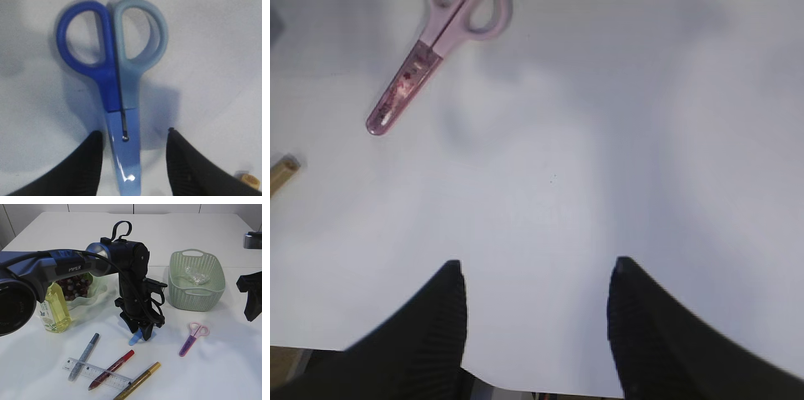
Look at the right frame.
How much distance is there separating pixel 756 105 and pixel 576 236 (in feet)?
0.475

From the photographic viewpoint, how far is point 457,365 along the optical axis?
10.9 cm

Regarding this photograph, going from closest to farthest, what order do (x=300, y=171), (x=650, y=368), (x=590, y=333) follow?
(x=650, y=368) → (x=300, y=171) → (x=590, y=333)

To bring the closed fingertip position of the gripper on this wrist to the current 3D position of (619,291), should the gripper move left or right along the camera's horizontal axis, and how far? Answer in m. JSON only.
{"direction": "right", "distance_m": 0.022}

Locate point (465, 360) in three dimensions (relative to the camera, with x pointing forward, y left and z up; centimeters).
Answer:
(32.1, 5.7, -13.8)

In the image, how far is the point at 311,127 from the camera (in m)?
0.276

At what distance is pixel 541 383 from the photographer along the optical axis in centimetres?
32.4

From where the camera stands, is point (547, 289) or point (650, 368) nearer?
point (650, 368)

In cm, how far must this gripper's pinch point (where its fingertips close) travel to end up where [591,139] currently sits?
16.5

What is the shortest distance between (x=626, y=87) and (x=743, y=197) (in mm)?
110

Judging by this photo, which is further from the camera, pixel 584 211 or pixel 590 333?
pixel 590 333

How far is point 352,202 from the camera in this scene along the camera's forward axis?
289 mm

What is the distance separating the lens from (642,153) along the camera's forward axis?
27.4 centimetres

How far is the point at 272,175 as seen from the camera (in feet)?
0.901

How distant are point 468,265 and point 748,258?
0.199 meters

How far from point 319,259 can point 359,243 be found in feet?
0.111

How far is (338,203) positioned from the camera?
0.951ft

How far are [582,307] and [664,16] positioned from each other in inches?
8.12

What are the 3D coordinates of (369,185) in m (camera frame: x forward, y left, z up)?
(0.286, 0.117, -0.001)

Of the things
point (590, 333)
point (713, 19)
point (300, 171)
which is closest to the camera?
point (713, 19)

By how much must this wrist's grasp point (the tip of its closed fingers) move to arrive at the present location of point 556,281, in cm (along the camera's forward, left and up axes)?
(18.0, -1.4, -4.6)

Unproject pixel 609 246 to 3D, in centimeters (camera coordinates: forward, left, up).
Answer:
(29.2, -5.1, -4.5)

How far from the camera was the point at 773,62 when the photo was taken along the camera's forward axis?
0.837 feet

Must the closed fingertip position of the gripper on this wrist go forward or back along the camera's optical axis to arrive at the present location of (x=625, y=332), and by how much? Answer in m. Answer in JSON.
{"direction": "back", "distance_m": 0.020}

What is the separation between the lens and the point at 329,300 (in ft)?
1.021

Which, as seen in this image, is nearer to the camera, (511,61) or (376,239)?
(511,61)

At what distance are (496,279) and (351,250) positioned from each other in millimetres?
107
